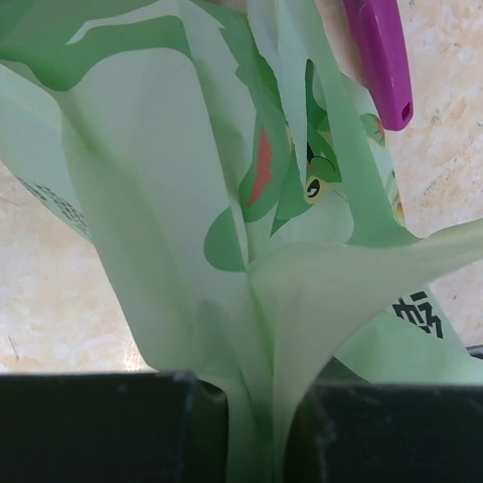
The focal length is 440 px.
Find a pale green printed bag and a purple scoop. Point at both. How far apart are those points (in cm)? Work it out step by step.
Pale green printed bag: at (173, 118), depth ≈ 13.7 cm
Purple scoop: at (389, 54), depth ≈ 26.0 cm
Difference across the image ≈ 12.9 cm
Depth difference = 26.0 - 13.7 = 12.3 cm
Distance = √(difference across the image² + depth difference²) = √(12.9² + 12.3²) = 17.8 cm
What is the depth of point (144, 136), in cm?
13.2
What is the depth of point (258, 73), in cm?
17.5
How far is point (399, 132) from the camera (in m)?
0.34
